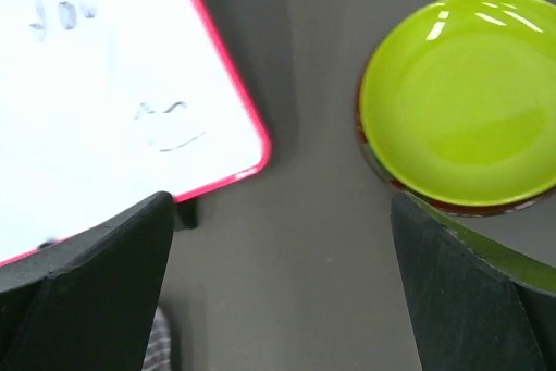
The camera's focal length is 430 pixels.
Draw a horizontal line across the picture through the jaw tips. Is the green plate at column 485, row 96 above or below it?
In the picture, the green plate at column 485, row 96 is above the jaw tips.
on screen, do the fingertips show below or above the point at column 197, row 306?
The fingertips appear above the point at column 197, row 306 in the image.
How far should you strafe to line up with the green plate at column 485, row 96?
For the green plate at column 485, row 96: 13.6 cm to the right.
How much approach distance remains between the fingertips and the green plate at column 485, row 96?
About 12.9 cm along the axis.
